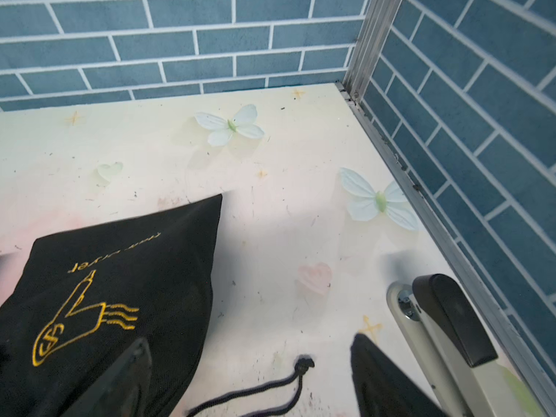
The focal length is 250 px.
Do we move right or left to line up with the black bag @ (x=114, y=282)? Left.
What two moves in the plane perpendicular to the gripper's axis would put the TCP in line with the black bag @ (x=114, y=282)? 9.8 centimeters left, then 4.3 centimeters down.
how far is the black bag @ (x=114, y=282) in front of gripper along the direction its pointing ~7.7 centimeters.
